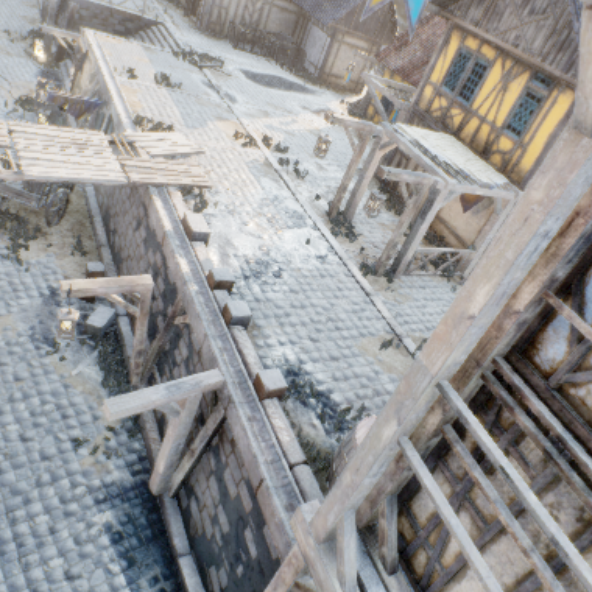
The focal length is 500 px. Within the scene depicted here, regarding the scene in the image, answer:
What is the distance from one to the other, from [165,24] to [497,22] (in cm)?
1776

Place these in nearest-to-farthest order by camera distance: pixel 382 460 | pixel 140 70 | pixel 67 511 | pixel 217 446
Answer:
pixel 382 460, pixel 217 446, pixel 67 511, pixel 140 70

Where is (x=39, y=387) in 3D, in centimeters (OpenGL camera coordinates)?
(-529, -184, -1136)

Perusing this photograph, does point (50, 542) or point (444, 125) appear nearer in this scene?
point (50, 542)

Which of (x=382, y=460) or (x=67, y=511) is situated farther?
(x=67, y=511)

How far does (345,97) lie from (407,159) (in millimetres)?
11298

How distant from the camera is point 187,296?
10.1 meters

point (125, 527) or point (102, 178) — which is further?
point (102, 178)

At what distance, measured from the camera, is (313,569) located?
594 centimetres

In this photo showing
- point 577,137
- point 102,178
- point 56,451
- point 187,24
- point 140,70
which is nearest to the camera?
point 577,137

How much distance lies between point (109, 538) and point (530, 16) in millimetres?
15212

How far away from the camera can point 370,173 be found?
1388 cm

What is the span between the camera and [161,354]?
11.3m

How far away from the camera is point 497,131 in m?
13.5

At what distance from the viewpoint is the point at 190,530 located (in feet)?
31.0

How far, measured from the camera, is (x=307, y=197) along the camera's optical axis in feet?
49.5

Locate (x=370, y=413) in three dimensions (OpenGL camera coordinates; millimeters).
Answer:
(1385, -2087, -9102)

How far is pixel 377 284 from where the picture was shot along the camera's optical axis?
12572mm

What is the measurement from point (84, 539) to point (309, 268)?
6.77m

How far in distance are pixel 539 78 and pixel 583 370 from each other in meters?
11.3

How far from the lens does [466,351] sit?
410cm

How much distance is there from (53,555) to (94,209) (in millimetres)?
10106

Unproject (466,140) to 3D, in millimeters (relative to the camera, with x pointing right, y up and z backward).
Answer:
(5268, 4785, -14475)
